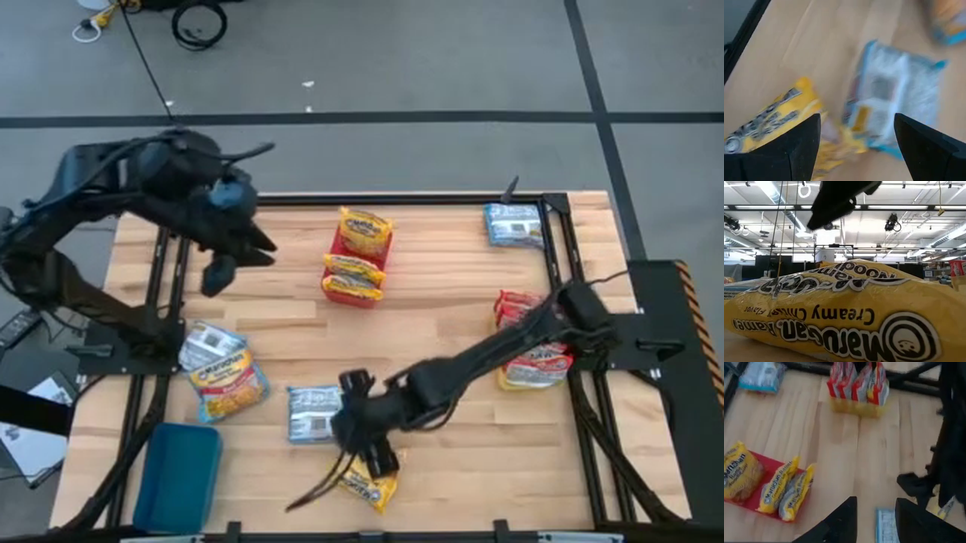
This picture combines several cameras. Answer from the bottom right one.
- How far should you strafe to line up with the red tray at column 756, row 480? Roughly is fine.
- Left: 25 centimeters.
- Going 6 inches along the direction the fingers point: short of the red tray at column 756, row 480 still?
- Yes.
